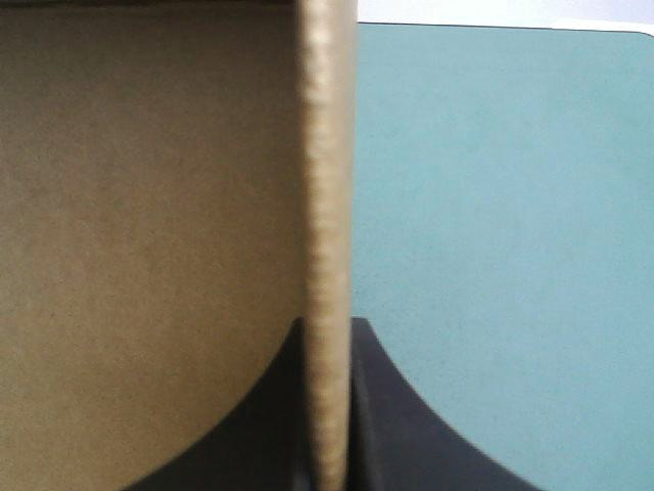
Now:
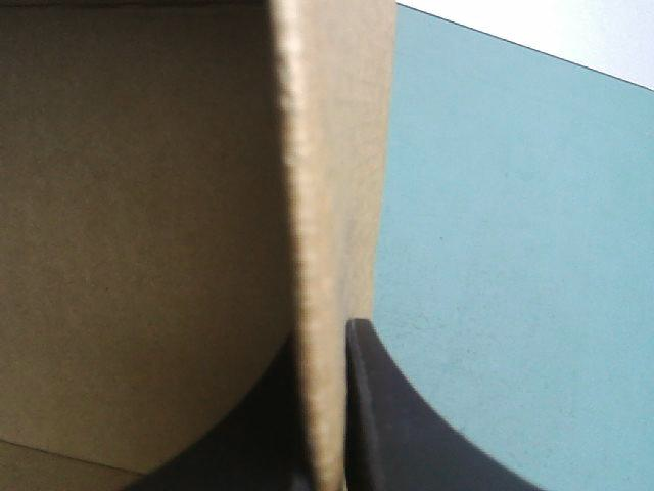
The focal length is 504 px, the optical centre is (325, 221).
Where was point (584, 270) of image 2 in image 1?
[439, 200]
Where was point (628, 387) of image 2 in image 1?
[493, 291]
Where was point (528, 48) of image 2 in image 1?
[366, 22]
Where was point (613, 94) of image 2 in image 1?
[450, 40]
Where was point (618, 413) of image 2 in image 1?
[486, 315]
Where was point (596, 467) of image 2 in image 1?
[471, 366]
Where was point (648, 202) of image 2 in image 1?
[494, 125]
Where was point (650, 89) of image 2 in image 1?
[486, 25]
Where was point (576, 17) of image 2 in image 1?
out of view
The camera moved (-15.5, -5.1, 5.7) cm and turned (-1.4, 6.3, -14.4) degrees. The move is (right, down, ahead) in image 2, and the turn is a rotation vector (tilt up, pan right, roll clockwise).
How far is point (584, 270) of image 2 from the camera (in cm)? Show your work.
Same point in image 1: (439, 200)
Lens distortion: small
Without the rotation = (439, 200) rotated by (1.4, -6.3, 14.4) degrees = (386, 210)
Shift in x = 386 - 584 = -198 px
Pixels from centre = 386 - 325 = 61 px
Depth = (focal length · move right - pixels from centre · move ahead) / shift = (504 · (-15.5) - 61 · 5.7) / (-198) = (-7812 - 347.7) / (-198) = -8159.7 / (-198) = 41.2 cm
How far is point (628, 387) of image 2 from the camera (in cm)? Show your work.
Same point in image 1: (493, 291)
Lens distortion: small
Without the rotation = (493, 291) rotated by (1.4, -6.3, 14.4) degrees = (413, 308)
Shift in x = 413 - 628 = -215 px
Pixels from centre = 413 - 325 = 88 px
Depth = (focal length · move right - pixels from centre · move ahead) / shift = (504 · (-15.5) - 88 · 5.7) / (-215) = (-7812 - 501.6) / (-215) = -8313.6 / (-215) = 38.7 cm
